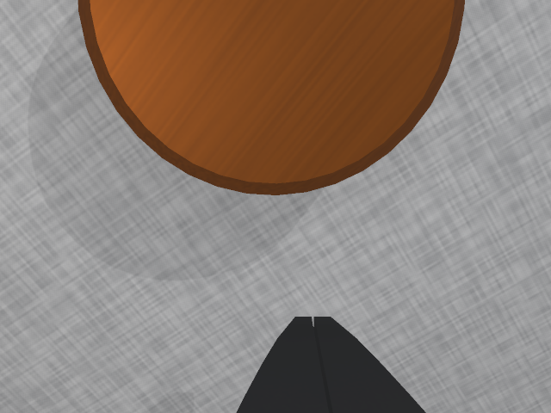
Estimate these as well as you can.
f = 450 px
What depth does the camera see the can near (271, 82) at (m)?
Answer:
0.099 m
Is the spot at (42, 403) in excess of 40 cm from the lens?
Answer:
no
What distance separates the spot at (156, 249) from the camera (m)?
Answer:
0.147 m
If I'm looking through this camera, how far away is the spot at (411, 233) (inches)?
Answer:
5.8 in
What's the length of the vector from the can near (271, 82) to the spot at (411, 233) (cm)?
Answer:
7.7 cm
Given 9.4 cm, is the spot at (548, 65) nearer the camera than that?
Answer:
no
